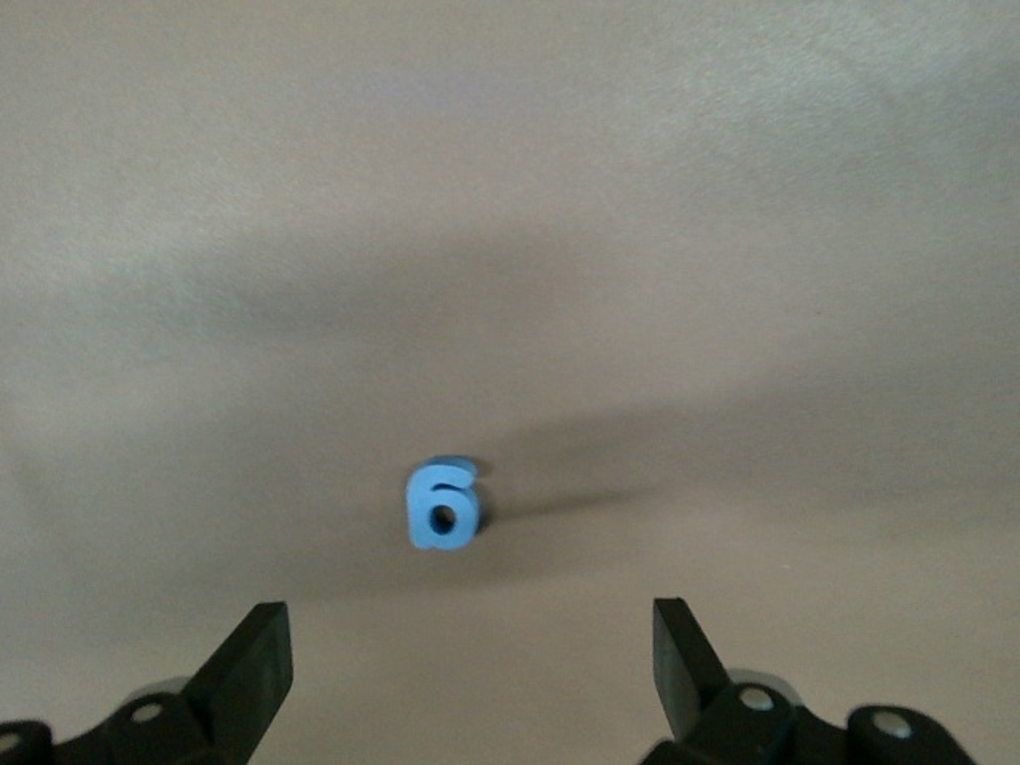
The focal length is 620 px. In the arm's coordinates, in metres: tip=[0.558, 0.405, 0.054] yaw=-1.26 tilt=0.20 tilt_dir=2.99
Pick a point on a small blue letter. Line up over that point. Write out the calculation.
Small blue letter: at (443, 513)
Going straight down, the gripper lands at: (496, 505)
Offset right in the image ≈ -0.019 m
Offset up in the image ≈ -0.003 m
Image right, in the arm's axes = (cos(yaw), sin(yaw)) = (cos(-1.26), sin(-1.26)) = (0.306, -0.952)
Image up, in the arm's axes = (-sin(yaw), cos(yaw)) = (0.952, 0.306)
Move = offset right × image right + offset up × image up = -0.019 × (0.306, -0.952) + (-0.003) × (0.952, 0.306) = (-0.009, 0.017) m
New position = tip + move = (0.558, 0.405) + (-0.009, 0.017) = (0.549, 0.422) m
Length of the move = √((-0.009)² + 0.017²) = 0.019 m
Lined up already (within 0.02 m)? 0.019 < 0.02, so yes
